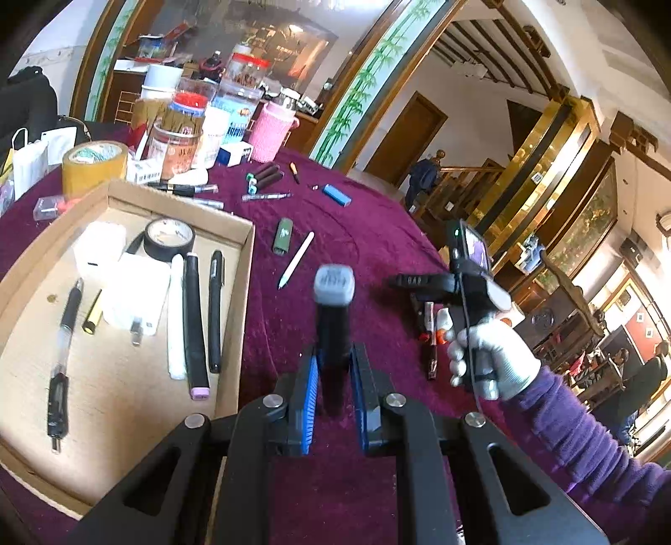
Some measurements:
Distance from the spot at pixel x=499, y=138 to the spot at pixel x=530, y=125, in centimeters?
129.6 centimeters.
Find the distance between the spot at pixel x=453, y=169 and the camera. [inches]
117.4 inches.
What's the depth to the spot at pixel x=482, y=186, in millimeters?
3343 millimeters.
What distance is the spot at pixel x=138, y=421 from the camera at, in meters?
0.112 meters.
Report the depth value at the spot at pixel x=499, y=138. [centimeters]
396.7 centimeters.
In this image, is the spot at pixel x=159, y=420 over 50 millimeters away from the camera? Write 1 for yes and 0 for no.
1
